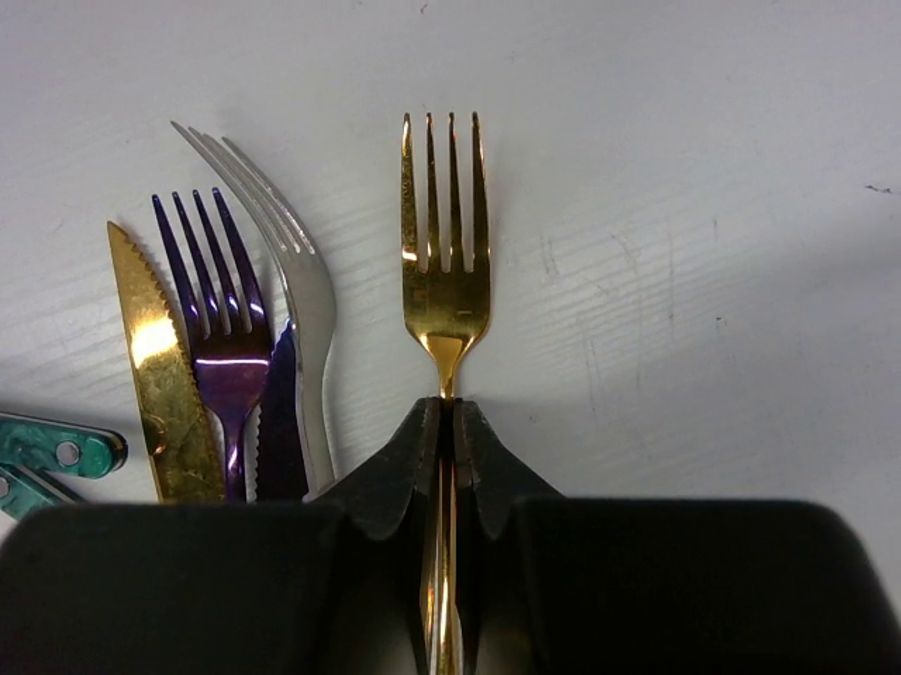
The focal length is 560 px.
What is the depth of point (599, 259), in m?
0.146
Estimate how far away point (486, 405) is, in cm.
14.9
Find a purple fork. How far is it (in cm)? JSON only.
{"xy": [230, 343], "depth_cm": 14.9}
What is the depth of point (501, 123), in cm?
14.5
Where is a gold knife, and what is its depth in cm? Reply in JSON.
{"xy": [173, 415], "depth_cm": 15.1}
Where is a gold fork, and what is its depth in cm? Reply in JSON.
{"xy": [445, 303], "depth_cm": 14.3}
